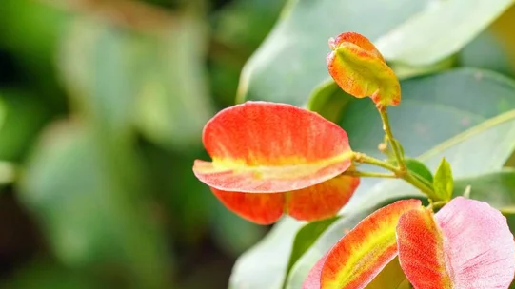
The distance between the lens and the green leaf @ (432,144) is 22.6 cm.
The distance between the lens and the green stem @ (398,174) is 17.7 cm.
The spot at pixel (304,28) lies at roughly 24.7 cm from the camera.
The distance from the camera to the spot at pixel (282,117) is 17.2 cm.
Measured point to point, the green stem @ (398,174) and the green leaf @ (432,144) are 5.1 cm apart.
